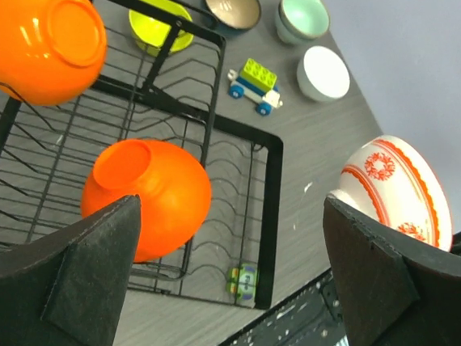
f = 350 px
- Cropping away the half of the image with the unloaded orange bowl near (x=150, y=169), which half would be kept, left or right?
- Right
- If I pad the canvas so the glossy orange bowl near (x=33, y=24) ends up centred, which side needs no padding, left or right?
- Right
